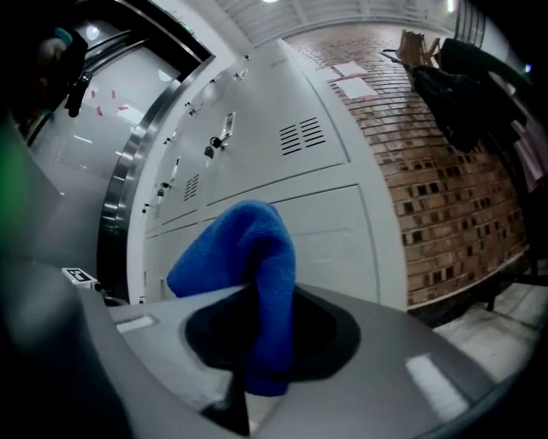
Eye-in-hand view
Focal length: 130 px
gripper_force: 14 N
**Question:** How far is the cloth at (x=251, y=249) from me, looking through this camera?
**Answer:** 3.7 in

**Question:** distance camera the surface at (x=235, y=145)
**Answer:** 9.9 in

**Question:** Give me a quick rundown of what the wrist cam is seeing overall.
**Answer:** A fisheye view of an indoor room, with a blue cloth held at the gripper in front of pale locker-style doors. To the right is a brick wall with some papers on it and dark items hanging nearby. A dark-framed glossy panel is on the left.

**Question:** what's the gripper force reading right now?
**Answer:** 14 N

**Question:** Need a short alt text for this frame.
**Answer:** Gripper holding fabric near lockers

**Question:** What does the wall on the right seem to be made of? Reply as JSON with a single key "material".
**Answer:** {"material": "brick"}

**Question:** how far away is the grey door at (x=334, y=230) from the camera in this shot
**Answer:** 5.2 in

